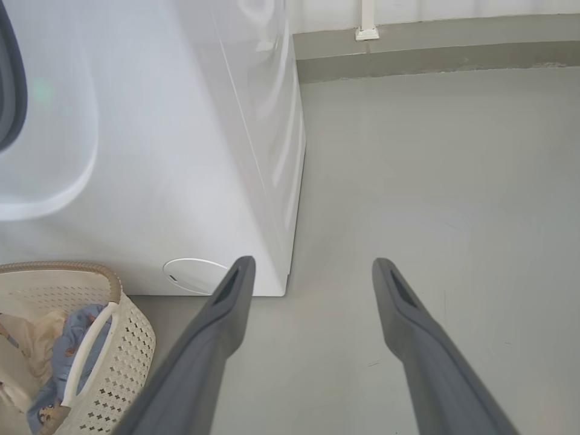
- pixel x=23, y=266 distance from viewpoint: 16 in
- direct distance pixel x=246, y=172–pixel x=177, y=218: 4 in
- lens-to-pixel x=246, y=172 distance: 11 in
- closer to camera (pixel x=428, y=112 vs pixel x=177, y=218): pixel x=177, y=218
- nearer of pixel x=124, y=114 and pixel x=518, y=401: pixel x=124, y=114
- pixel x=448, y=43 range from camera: 29 in
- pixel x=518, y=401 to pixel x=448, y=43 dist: 32 in
